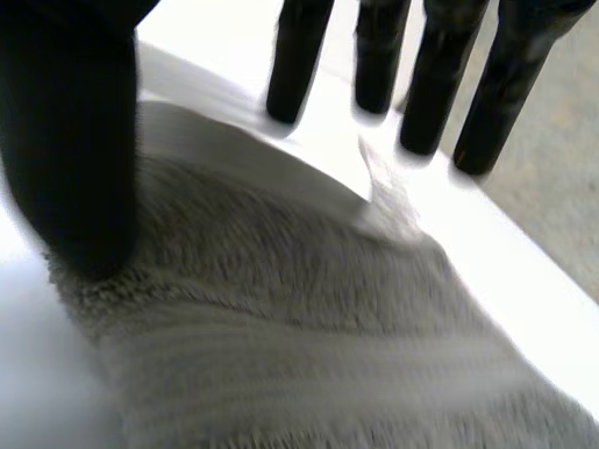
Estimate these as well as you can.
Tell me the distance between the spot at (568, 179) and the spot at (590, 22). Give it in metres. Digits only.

0.218

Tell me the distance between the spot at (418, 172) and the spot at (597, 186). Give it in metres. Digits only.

0.236

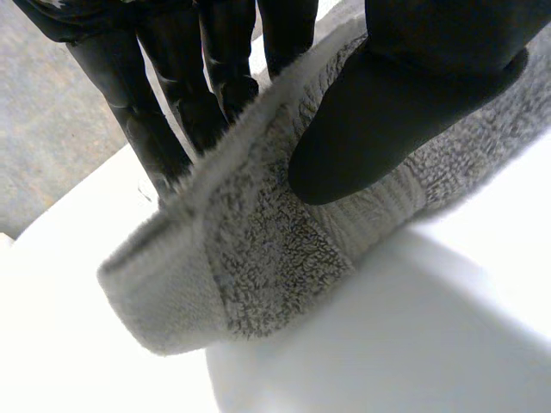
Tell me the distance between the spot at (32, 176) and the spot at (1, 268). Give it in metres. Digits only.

0.180

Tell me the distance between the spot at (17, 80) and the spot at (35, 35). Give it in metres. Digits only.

0.076

